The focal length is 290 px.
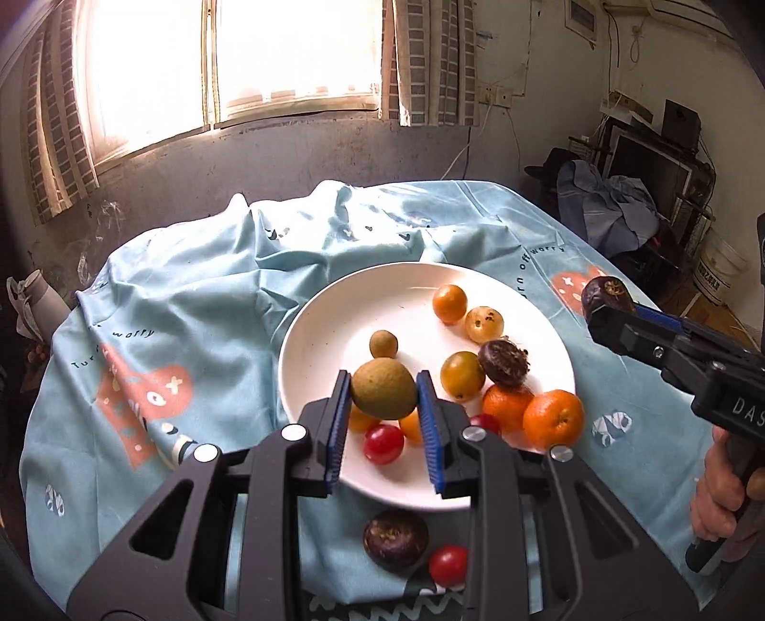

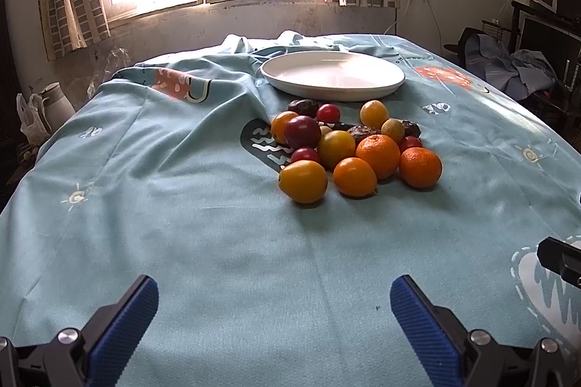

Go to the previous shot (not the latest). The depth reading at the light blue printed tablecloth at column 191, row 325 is 24.9 cm.
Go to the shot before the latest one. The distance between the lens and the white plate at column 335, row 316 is 28.5 cm.
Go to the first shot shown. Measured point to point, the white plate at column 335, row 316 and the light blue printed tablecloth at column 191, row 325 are 14.9 cm apart.
